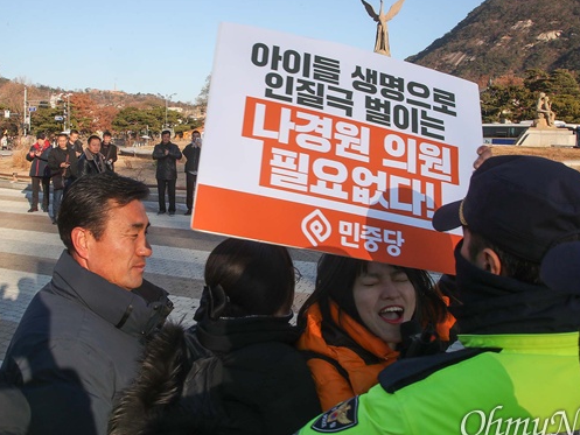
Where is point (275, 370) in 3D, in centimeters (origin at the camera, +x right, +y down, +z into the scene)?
(-4, 40, 163)

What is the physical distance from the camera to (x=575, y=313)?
126 cm

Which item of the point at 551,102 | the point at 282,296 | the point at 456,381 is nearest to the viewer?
the point at 456,381

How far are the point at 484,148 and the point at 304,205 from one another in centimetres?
76

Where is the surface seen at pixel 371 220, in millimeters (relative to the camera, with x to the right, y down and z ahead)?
(260, 11, 1983)

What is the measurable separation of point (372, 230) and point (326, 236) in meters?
0.17

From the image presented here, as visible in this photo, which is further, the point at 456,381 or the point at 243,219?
the point at 243,219

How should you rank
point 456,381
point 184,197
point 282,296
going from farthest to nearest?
point 184,197 → point 282,296 → point 456,381

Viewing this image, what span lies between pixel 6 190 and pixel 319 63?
16.9m

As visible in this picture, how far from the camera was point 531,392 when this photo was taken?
115cm

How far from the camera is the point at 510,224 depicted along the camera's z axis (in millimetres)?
1305

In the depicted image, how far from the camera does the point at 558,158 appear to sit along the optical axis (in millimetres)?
27892

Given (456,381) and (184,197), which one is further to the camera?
(184,197)

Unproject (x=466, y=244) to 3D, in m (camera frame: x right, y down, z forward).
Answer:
(0.41, 0.06, 1.44)

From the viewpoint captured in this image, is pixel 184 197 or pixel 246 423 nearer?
pixel 246 423

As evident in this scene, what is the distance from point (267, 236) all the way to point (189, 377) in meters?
0.45

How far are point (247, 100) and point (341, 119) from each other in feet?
1.06

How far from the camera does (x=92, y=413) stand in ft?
5.59

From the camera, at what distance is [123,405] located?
1.69 metres

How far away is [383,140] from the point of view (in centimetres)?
212

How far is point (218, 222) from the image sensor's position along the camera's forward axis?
184cm

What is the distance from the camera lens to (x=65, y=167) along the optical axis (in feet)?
39.6

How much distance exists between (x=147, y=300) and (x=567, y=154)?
102ft
